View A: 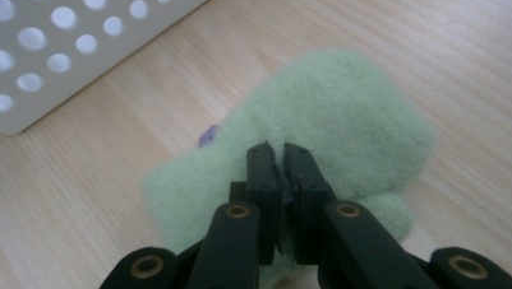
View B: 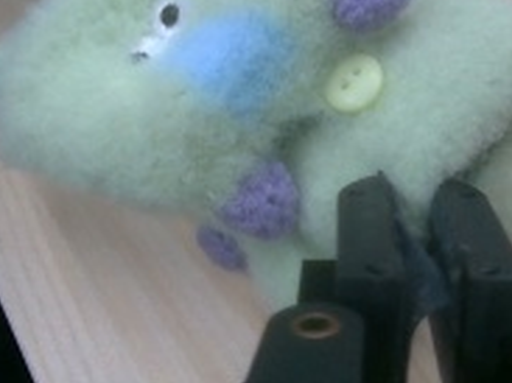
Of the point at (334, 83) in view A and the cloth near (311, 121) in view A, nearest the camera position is the cloth near (311, 121) in view A.
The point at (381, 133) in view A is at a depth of 0.104 m.
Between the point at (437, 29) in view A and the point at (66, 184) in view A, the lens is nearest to the point at (66, 184) in view A.
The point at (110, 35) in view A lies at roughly 0.132 m from the camera.
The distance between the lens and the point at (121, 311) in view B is 0.152 m.
